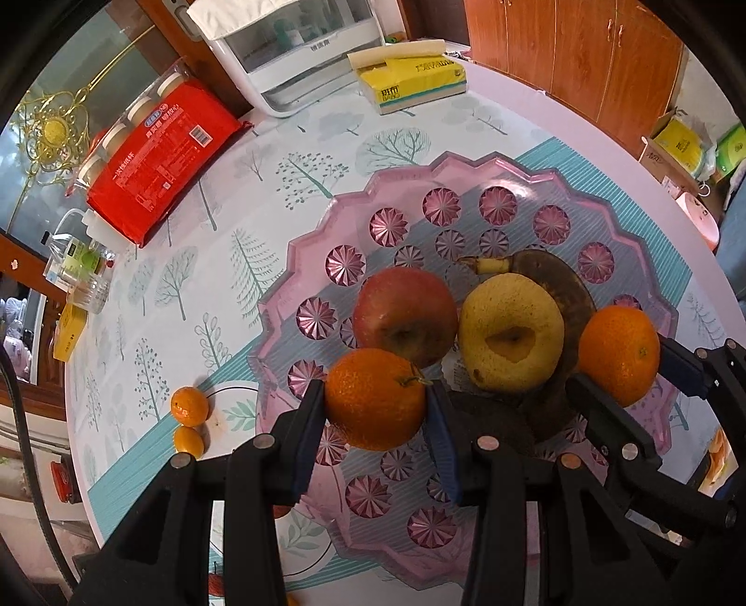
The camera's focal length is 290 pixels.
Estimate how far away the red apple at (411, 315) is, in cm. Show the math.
Actual span ~ 6.2 cm
Edges: (358, 296), (456, 332)
Apparent span = sqrt((456 - 358)**2 + (332 - 296)**2) = 104 px
Depth = focal length * actual span / apparent span = 290 * 6.2 / 104 = 17.3 cm
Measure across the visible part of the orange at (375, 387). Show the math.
Actual span ~ 4.2 cm
Edges: (369, 451), (380, 348)
Apparent span = sqrt((380 - 369)**2 + (451 - 348)**2) = 104 px
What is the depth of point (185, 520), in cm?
4.5
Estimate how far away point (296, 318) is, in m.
0.19
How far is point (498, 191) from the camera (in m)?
0.18
